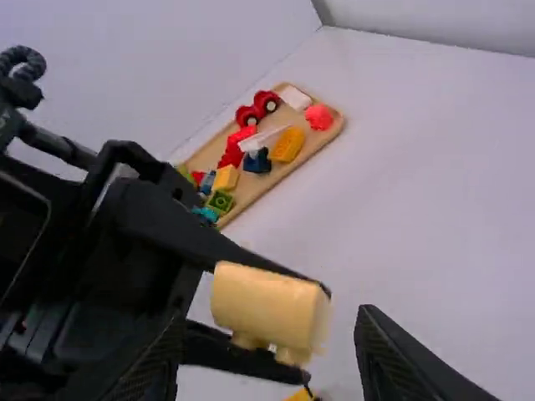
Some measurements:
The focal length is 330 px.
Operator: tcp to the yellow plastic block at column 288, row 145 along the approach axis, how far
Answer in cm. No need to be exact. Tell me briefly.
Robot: About 41 cm, forward only.
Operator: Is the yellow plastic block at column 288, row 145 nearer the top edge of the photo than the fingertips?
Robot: Yes.
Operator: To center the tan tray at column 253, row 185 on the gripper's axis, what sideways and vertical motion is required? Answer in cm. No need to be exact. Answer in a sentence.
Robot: The sideways and vertical offset from the gripper's axis to the tan tray at column 253, row 185 is 3 cm to the left and 13 cm down.
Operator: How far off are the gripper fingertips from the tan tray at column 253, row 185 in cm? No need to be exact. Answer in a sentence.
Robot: The fingertips are 43 cm from the tan tray.
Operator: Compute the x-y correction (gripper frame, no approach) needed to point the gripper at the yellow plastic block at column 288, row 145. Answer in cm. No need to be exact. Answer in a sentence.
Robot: It's 3 cm to the right and 6 cm down.
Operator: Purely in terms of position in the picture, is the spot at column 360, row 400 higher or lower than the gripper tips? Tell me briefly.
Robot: In the picture, the spot at column 360, row 400 appears lower than the gripper tips.
